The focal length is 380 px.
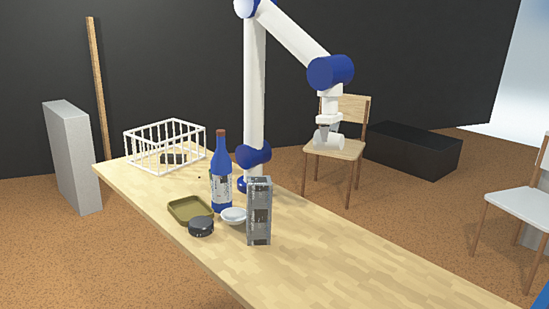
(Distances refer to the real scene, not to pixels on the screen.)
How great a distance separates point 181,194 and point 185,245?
342 millimetres

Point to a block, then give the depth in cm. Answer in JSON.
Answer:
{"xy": [172, 158], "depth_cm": 173.9}

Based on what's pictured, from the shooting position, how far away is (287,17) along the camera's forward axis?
48.47 inches

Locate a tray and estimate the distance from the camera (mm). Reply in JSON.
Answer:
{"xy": [188, 209], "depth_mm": 1381}

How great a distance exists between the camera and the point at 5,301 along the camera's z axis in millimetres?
2060

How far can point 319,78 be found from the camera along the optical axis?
1.146 meters

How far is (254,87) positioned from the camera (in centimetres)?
137.4

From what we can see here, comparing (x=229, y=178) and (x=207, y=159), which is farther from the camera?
(x=207, y=159)

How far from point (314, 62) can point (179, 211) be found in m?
0.699

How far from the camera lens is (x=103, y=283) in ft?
7.307

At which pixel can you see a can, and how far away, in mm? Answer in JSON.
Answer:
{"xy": [200, 226], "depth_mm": 1227}

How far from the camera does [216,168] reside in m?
1.306

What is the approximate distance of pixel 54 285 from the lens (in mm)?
2189

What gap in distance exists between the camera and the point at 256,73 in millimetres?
1357

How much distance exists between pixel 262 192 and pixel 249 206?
0.060m

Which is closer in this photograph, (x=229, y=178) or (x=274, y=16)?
(x=274, y=16)

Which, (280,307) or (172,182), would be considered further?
(172,182)

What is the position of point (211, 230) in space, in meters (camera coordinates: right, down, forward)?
(-0.204, 0.248, 1.244)

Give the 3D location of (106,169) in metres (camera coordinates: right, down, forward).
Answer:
(-0.747, 0.065, 1.674)

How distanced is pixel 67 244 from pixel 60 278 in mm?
354

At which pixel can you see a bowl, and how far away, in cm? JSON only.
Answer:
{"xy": [233, 215], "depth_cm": 135.0}
